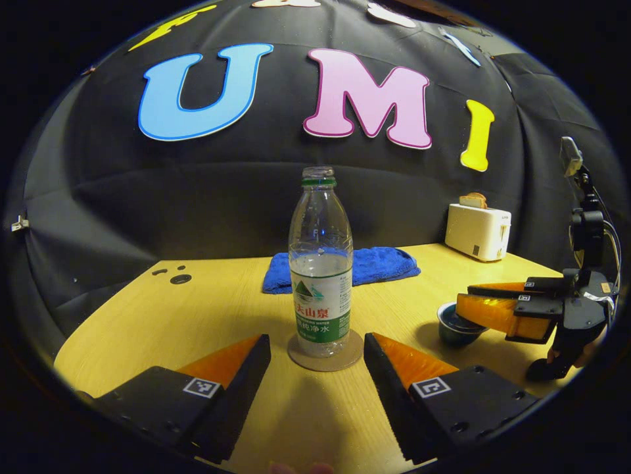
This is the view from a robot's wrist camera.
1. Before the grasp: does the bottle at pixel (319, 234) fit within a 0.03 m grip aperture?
No
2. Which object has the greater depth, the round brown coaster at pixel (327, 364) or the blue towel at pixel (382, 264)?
The blue towel
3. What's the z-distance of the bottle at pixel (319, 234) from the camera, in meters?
0.169 m
